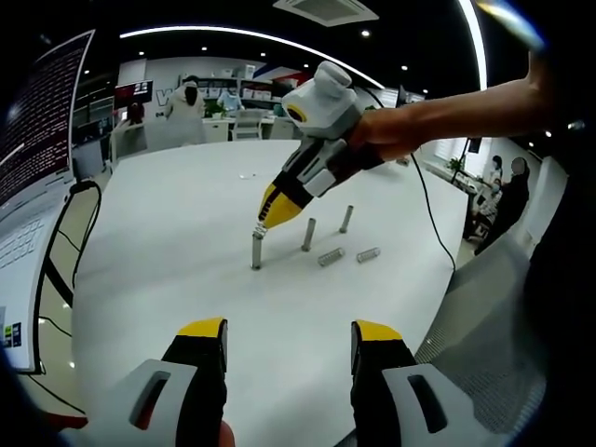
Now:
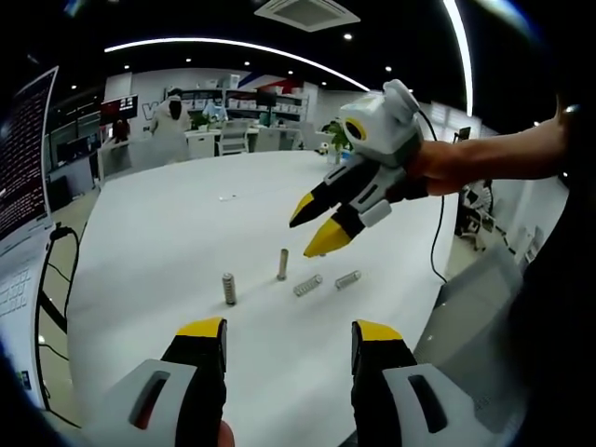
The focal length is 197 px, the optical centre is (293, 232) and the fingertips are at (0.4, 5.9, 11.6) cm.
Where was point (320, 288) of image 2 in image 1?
[342, 261]
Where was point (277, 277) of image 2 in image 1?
[301, 248]
